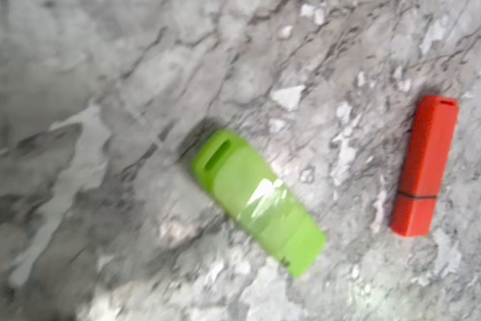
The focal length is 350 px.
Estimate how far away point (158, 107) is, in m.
0.10
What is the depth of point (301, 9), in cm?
10.7
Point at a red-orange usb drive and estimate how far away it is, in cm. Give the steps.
Position in the image: (434, 122)
Edge pixels: (408, 236), (440, 97)
Size in the image = sqrt((440 - 408)**2 + (236 - 97)**2) = 143 px
Actual size ~ 5.4 cm
Depth = focal length * actual size / size in the image = 350 * 5.4 / 143 = 13.2 cm
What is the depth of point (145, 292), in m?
0.10
